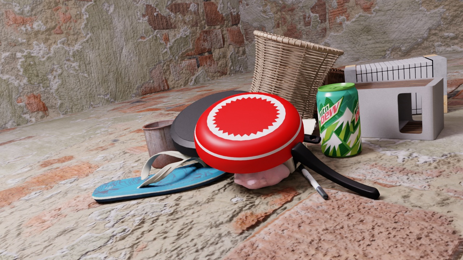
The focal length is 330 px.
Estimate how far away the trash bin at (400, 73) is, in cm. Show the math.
Opposite edges: (345, 81), (446, 76)
Real size across the view ~ 29.5 cm
Size in the image = sqrt((446 - 345)**2 + (81 - 76)**2) = 101 px
Distance = focal length * real size / size in the image = 330 * 29.5 / 101 = 96.4 cm
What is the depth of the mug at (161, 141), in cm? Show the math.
Opposite edges: (152, 122), (162, 168)
Real size across the view ~ 12.0 cm
Size in the image = sqrt((162 - 152)**2 + (168 - 122)**2) = 47 px
Distance = focal length * real size / size in the image = 330 * 12.0 / 47 = 84.3 cm
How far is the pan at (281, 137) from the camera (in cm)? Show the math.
Opposite edges: (201, 159), (378, 191)
Real size across the view ~ 31.7 cm
Size in the image = sqrt((378 - 201)**2 + (191 - 159)**2) = 180 px
Distance = focal length * real size / size in the image = 330 * 31.7 / 180 = 58.1 cm
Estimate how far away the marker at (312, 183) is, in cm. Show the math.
Opposite edges: (299, 165), (327, 199)
Real size across the view ~ 7.9 cm
Size in the image = sqrt((327 - 299)**2 + (199 - 165)**2) = 44 px
Distance = focal length * real size / size in the image = 330 * 7.9 / 44 = 59.2 cm
